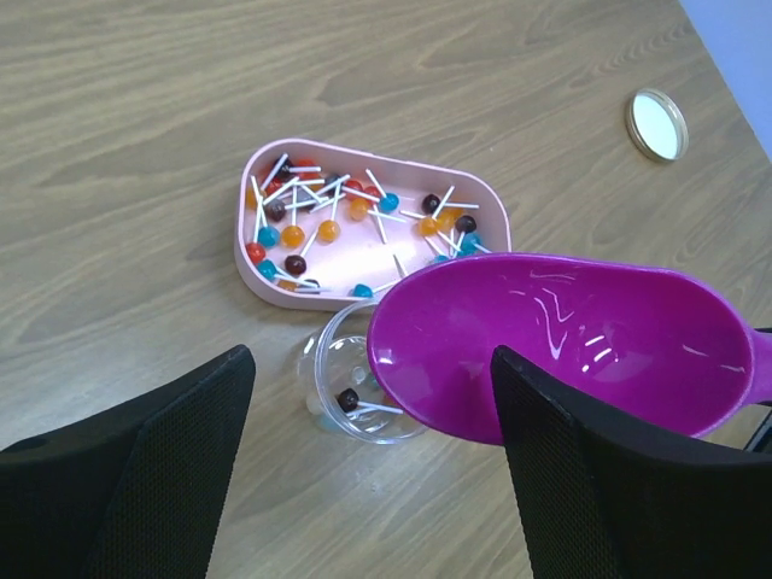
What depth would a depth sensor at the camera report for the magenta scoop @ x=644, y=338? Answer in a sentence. Judging by eye, the magenta scoop @ x=644, y=338 is 15.8 centimeters from the camera.
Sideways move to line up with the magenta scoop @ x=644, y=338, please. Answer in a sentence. The off-center distance of the magenta scoop @ x=644, y=338 from the gripper centerline is 9.3 centimeters to the right.
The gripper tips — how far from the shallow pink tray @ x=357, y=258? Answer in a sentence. From the fingertips, the distance to the shallow pink tray @ x=357, y=258 comes to 19.1 centimeters.
